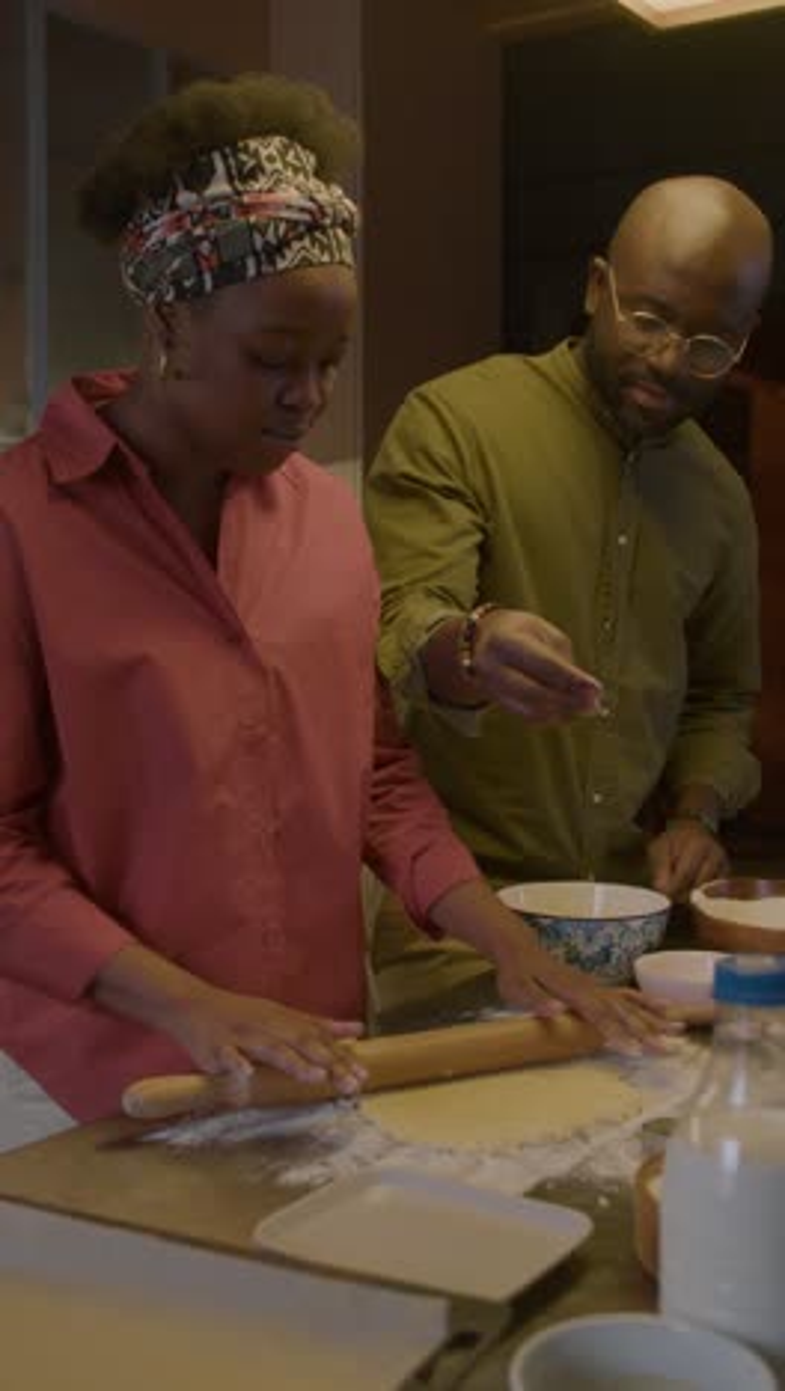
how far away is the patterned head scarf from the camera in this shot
6.4 feet

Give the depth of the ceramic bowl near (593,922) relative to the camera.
6.9 feet

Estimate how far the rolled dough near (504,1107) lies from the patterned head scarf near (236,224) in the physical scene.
2.3 feet

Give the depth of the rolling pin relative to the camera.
6.1 feet

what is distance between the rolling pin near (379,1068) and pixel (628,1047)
0.7 feet

